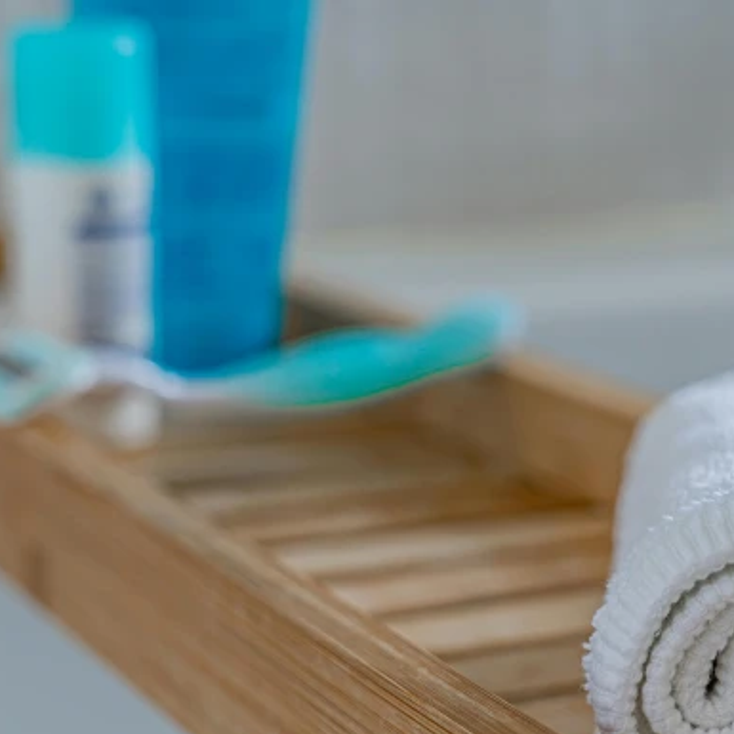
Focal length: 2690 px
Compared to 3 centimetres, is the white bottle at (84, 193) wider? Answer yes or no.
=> yes
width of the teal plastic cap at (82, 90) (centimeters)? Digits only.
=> 4.3
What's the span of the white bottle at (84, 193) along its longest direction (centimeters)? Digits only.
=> 12.4
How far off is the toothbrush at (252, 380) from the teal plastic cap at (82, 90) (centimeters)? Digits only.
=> 10.6
